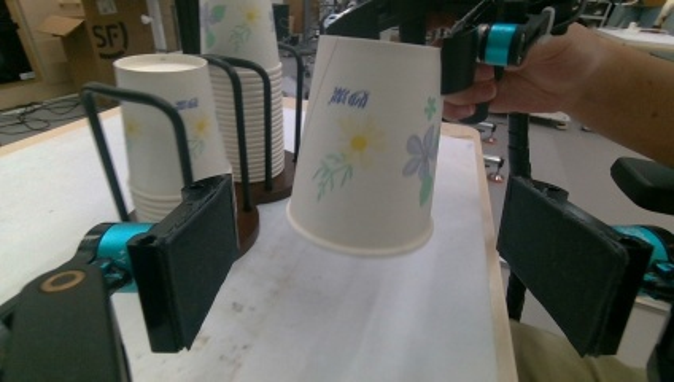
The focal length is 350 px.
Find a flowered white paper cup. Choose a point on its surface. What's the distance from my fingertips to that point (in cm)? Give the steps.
Where the fingertips would meet: at (366, 213), depth ≈ 11.4 cm
Flowered white paper cup: at (366, 152), depth ≈ 13.2 cm
Ahead = object depth − fingertip depth = 13.2 − 11.4 = 1.8 cm
Right of the fingertips ≈ 0.2 cm
Down from the fingertips ≈ -2.2 cm
Distance = √(ahead² + right² + down²) = √(1.8² + 0.2² + (-2.2)²) = 2.8 cm
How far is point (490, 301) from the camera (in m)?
0.245
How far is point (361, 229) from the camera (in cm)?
14.0
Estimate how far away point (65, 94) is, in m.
2.438
